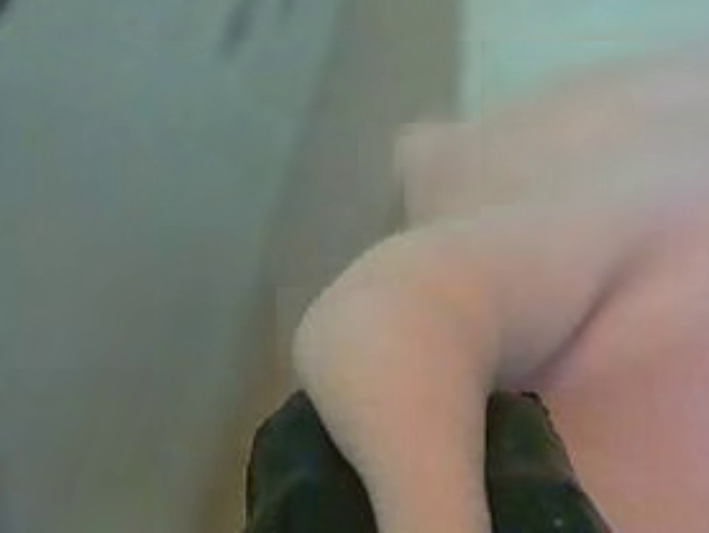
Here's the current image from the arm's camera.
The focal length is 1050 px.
Q: I need to know: is the point at (80, 503) over 7 inches from the camera? Reply YES or NO.
A: YES
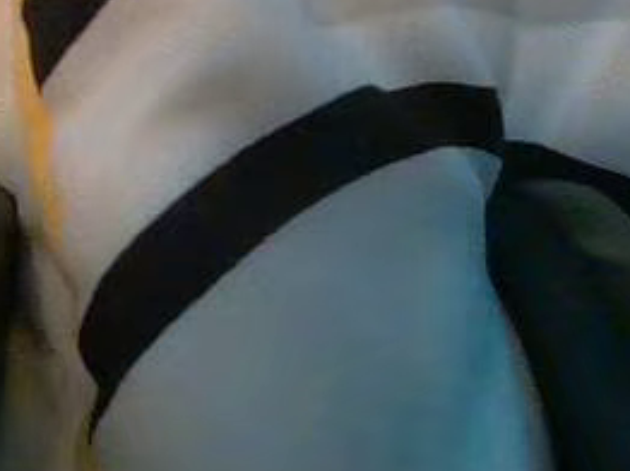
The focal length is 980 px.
Q: I need to know: is the point at (234, 335) over 5.5 inches from the camera? Reply YES or NO.
A: NO
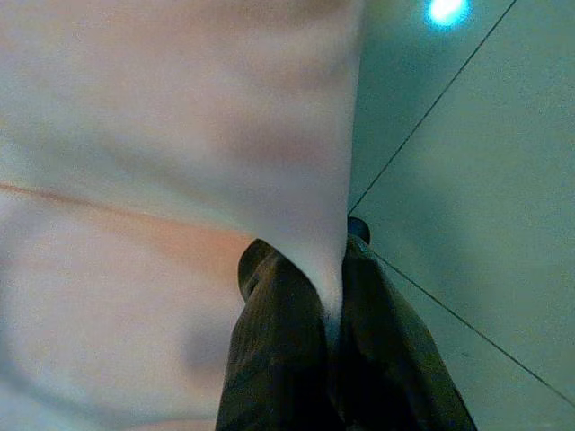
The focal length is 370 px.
Q: I need to know: is the point at (171, 277) over 1.9 inches from the camera? Reply YES or NO.
A: YES
